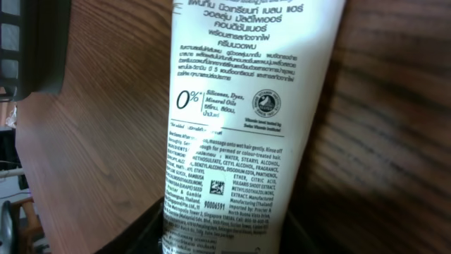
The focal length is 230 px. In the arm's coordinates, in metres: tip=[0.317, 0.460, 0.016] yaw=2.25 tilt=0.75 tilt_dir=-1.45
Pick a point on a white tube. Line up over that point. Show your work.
White tube: at (252, 45)
Going straight down, the gripper lands at: (222, 210)
Offset right in the image ≈ 0.022 m
Offset up in the image ≈ 0.059 m
Image right, in the arm's axes = (cos(yaw), sin(yaw)) = (cos(2.25), sin(2.25)) = (-0.628, 0.778)
Image up, in the arm's axes = (-sin(yaw), cos(yaw)) = (-0.778, -0.628)
Move = offset right × image right + offset up × image up = 0.022 × (-0.628, 0.778) + 0.059 × (-0.778, -0.628) = (-0.060, -0.020) m
Goal = tip + move = (0.317, 0.460) + (-0.060, -0.020) = (0.257, 0.440) m
Length of the move = √((-0.060)² + (-0.020)²) = 0.063 m
Lined up before moving (within 0.02 m)? 0.063 ≥ 0.02, so no
